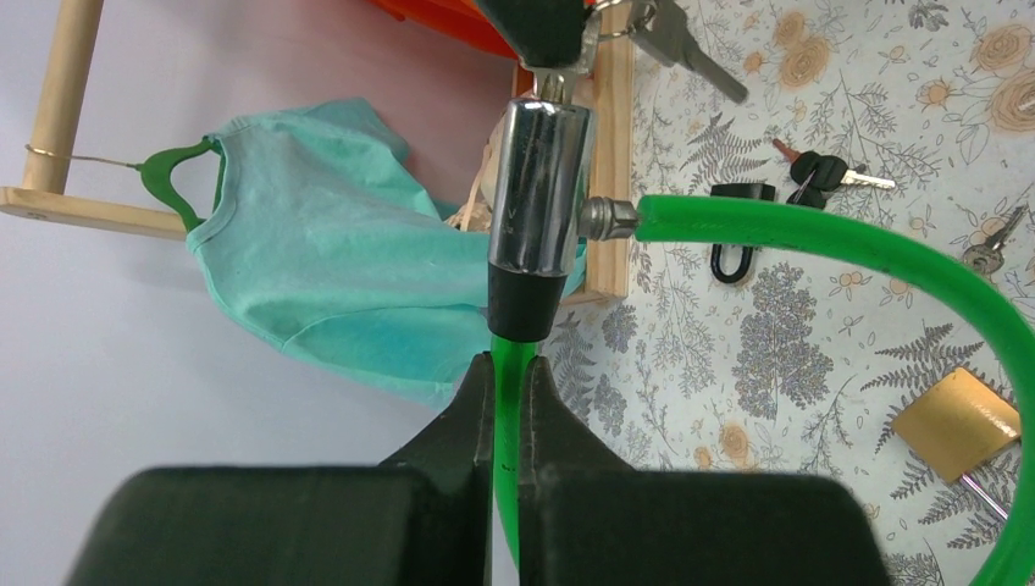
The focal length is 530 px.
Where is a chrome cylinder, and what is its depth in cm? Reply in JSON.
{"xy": [548, 128], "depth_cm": 11.5}
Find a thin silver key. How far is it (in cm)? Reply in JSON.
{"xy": [853, 177], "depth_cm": 39.2}
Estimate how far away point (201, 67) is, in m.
0.681
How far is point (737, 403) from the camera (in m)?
0.460
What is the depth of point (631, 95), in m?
0.646
